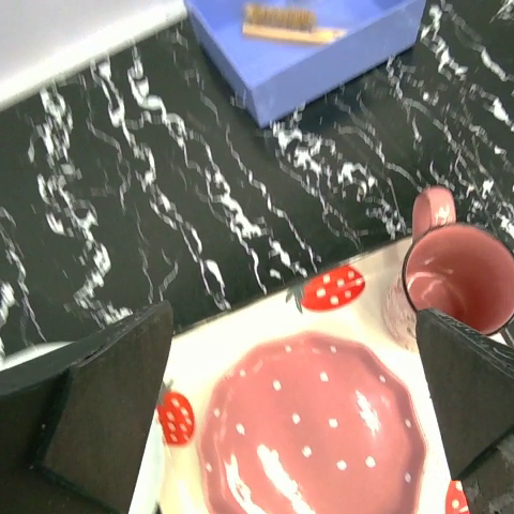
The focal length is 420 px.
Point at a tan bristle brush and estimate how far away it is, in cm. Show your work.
Location: (282, 24)
Edges: (245, 19), (344, 30)
Apparent span = sqrt((344 - 245)^2 + (30 - 19)^2) = 100 px
True span: about 12.5 cm
Depth = focal length * true span / apparent span = 420 * 12.5 / 100 = 52.5 cm
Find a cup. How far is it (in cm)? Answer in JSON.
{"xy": [460, 272], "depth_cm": 36.9}
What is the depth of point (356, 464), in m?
0.36
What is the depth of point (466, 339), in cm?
10.9
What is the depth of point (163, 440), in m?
0.38
